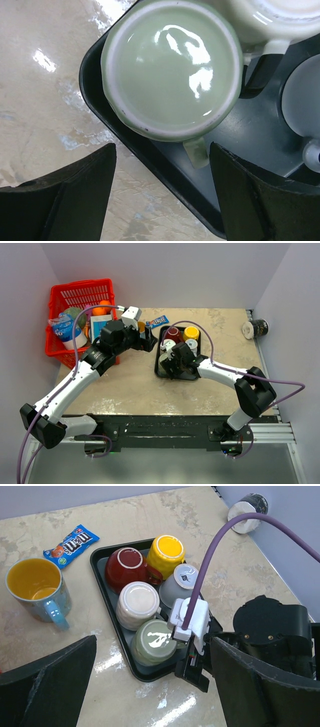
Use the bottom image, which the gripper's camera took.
The blue mug at (37,589): left or right of the hand?
Left
The black tray at (102,581): left or right of the hand?
Left
Distance from the jaw tips to the blue mug at (37,589) along the approach axis, in m? Roughly is fine.
Approximately 0.22 m
How much reach is still needed along the approach axis to get level with the black tray at (102,581), in m? Roughly is fine.
Approximately 0.29 m
